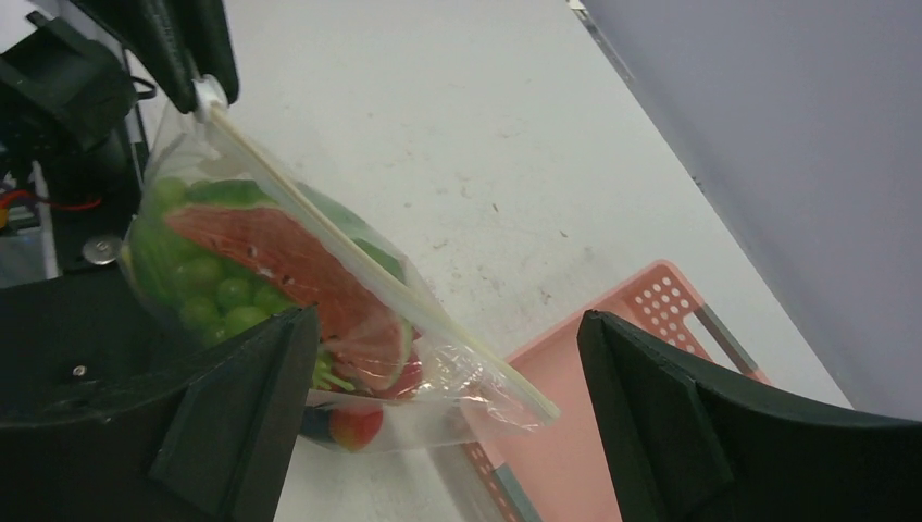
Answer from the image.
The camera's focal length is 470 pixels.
Give the coordinates of the watermelon slice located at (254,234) relative to where the fingertips meet when the gripper is closed, in mm, camera axes x right, y down, z forward. Answer: -97, -31, 83
